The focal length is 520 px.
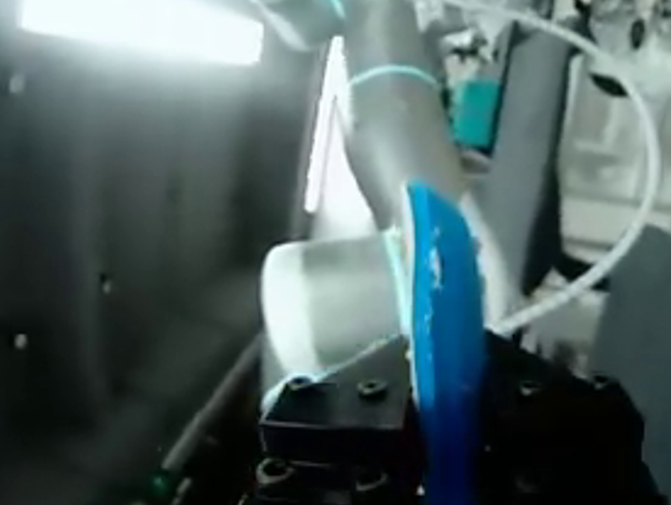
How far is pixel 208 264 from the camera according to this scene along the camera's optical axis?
196.61 inches

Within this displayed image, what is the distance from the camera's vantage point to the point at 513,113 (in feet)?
5.92

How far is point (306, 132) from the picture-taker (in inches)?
214.70

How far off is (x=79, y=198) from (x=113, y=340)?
1258mm

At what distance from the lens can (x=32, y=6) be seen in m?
1.45

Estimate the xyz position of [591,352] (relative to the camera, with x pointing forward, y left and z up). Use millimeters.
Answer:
(625, -333, -147)

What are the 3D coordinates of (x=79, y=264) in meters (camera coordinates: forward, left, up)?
(3.211, 1.749, -0.155)

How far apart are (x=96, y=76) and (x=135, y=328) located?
2063 mm

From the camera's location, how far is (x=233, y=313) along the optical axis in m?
5.39

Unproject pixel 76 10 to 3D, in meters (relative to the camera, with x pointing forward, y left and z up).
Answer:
(1.659, 1.050, 0.843)

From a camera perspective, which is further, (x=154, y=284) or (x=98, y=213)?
(x=154, y=284)

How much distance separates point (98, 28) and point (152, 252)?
248.1 cm

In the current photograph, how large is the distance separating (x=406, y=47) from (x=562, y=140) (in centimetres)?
77.9

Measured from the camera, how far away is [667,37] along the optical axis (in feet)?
6.09

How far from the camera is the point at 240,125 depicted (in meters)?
4.79

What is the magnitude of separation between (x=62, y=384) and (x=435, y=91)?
3650 mm

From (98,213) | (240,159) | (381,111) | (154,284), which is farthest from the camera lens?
(240,159)

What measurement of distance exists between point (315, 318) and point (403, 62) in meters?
0.25

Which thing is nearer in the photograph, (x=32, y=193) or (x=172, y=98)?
(x=32, y=193)

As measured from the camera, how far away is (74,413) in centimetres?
327.2

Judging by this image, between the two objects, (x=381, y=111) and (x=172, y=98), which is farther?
(x=172, y=98)

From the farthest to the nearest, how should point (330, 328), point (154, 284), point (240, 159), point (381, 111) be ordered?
point (240, 159) → point (154, 284) → point (381, 111) → point (330, 328)

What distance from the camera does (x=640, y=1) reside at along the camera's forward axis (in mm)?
2218
